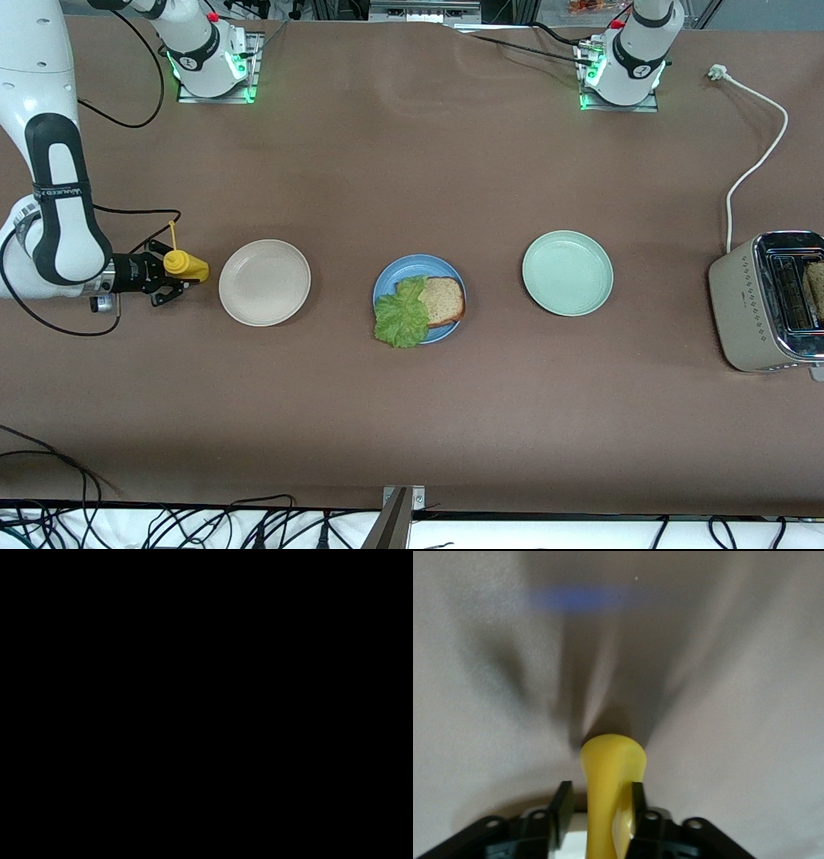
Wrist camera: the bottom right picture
The distance separating the bottle at <609, 801> from the fingertips is 22 millimetres.
